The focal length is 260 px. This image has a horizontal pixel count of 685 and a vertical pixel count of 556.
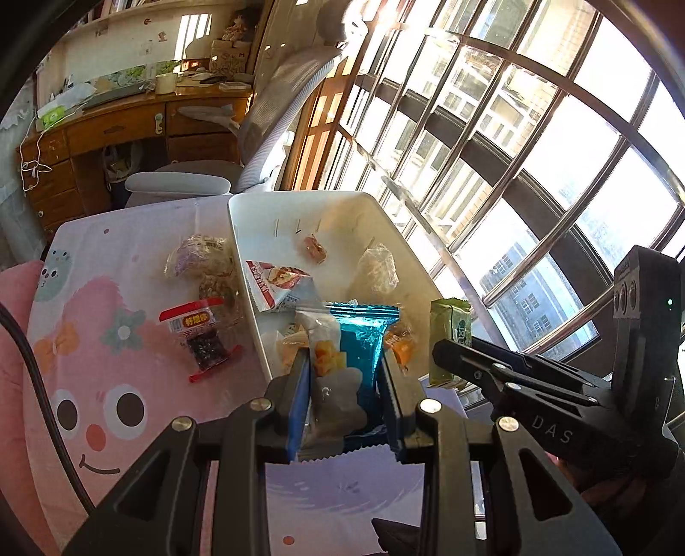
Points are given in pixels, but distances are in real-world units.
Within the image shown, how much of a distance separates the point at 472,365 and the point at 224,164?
3.367ft

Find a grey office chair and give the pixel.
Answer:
[274, 107]

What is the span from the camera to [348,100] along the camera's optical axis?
669mm

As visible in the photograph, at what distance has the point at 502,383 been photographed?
10.7 cm

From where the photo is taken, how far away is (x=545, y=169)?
0.27 m

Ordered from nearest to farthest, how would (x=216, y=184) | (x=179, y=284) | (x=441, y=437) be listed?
1. (x=441, y=437)
2. (x=179, y=284)
3. (x=216, y=184)

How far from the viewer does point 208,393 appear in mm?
261

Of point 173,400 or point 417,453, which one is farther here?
point 173,400

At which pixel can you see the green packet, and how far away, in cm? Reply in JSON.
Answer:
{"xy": [450, 334], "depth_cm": 16.3}

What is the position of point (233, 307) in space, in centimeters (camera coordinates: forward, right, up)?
(31.5, -13.6, -2.2)

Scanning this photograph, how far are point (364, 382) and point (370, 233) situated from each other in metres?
0.38

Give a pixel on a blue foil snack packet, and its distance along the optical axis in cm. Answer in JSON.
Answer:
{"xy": [358, 364], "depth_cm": 10.3}

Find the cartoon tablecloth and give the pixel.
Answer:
(107,351)

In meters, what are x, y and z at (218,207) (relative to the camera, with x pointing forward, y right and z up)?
(0.438, -0.228, 0.154)

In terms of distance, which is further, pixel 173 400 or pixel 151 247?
pixel 151 247

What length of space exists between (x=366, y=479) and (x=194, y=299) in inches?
12.66

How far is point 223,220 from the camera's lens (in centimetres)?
42.5

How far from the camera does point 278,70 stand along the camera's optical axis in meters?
0.63

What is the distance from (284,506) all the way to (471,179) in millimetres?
559

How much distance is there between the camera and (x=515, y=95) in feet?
0.87

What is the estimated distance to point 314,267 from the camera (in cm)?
41.9

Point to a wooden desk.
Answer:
(129, 128)

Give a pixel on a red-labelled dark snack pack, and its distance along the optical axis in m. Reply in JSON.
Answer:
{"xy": [199, 334], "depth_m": 0.266}
